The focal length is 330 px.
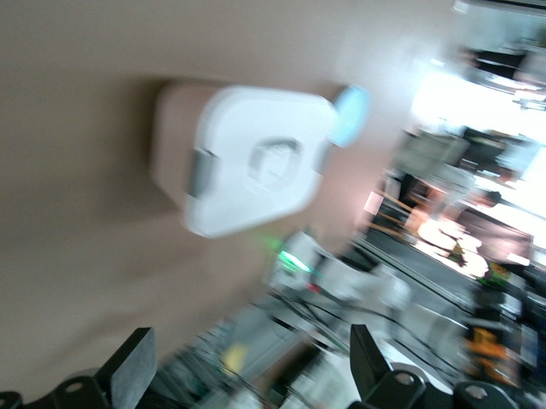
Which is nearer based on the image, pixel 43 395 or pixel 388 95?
pixel 43 395

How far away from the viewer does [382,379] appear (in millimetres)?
109

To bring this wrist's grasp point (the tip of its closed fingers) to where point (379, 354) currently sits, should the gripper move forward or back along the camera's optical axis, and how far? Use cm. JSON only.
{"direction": "back", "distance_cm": 4.4}

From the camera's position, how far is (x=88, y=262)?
58.3 centimetres

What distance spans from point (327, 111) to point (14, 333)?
0.66 meters

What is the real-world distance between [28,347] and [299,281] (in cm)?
78.5

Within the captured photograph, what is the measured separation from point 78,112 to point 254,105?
0.24 meters

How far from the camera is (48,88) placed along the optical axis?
0.41m

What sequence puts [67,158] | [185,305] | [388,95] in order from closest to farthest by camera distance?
[67,158] < [185,305] < [388,95]

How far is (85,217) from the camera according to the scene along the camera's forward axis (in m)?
0.54

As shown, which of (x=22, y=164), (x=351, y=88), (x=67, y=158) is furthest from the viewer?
(x=351, y=88)

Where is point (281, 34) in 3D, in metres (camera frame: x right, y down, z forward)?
(0.011, -0.356, 0.673)

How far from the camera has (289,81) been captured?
767 millimetres

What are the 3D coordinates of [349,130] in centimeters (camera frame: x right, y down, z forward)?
(23.9, -25.2, 107.4)

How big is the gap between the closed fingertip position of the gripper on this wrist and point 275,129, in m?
0.42

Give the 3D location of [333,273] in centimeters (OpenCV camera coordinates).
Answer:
(19.1, 21.5, 109.7)

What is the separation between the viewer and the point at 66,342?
634 mm

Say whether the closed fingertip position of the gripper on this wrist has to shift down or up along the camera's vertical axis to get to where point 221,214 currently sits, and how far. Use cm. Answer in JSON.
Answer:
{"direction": "up", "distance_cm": 5.2}

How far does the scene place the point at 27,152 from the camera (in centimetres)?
42.9

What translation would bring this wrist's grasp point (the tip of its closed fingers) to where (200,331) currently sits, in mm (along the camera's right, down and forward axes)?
(-223, 320, 853)

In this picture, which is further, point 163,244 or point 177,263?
point 177,263

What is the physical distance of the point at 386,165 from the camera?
5.431ft

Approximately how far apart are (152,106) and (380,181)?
1381mm

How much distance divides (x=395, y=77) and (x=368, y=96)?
18.5 cm

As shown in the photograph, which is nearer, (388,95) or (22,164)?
(22,164)

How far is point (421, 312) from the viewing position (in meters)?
0.92

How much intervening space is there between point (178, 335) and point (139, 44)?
755 millimetres
